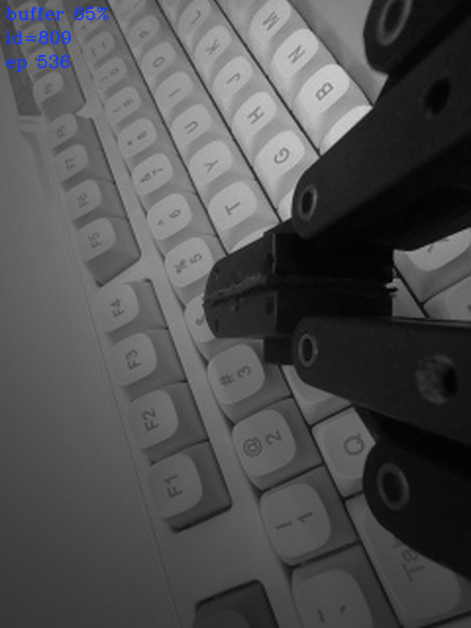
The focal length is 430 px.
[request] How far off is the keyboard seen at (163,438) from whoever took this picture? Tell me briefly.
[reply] The depth of the keyboard seen at (163,438) is 0.111 m.
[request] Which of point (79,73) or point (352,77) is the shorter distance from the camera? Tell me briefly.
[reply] From the camera's viewpoint, the closer of point (79,73) and point (352,77) is point (352,77).
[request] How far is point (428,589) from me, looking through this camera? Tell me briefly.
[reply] Point (428,589) has a depth from the camera of 0.078 m.
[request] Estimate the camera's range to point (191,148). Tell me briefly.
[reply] The distance from the camera to point (191,148) is 0.144 m.
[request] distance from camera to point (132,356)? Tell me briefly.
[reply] In this image, the depth of point (132,356) is roughly 0.124 m.
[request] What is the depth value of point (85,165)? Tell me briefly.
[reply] Point (85,165) is at a depth of 0.159 m.
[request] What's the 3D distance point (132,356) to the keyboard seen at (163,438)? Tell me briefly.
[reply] Point (132,356) and the keyboard seen at (163,438) sit about 0.027 m from each other.
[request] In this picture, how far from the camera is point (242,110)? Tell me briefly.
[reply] The z-distance from the camera to point (242,110) is 0.138 m.
